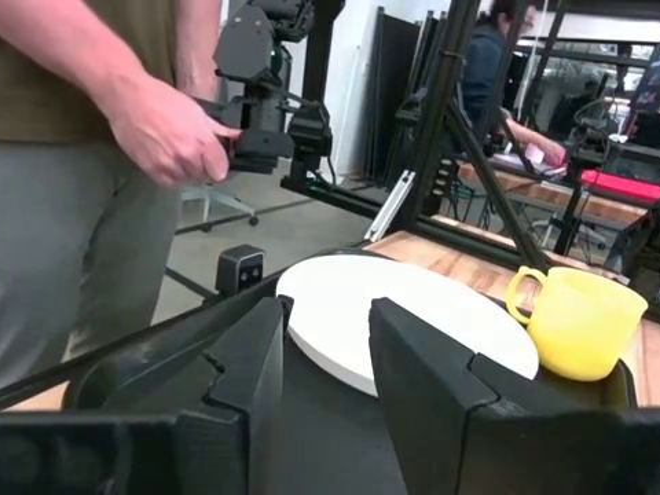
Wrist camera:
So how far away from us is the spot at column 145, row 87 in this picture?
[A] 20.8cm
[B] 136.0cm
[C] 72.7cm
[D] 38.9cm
D

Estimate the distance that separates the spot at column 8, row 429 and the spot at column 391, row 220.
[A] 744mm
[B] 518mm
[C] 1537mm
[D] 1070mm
A

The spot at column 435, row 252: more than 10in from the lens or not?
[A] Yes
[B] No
A

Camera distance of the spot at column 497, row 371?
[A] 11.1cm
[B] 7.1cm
B

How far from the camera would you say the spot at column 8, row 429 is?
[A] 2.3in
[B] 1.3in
B

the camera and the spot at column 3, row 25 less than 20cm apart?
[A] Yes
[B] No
B

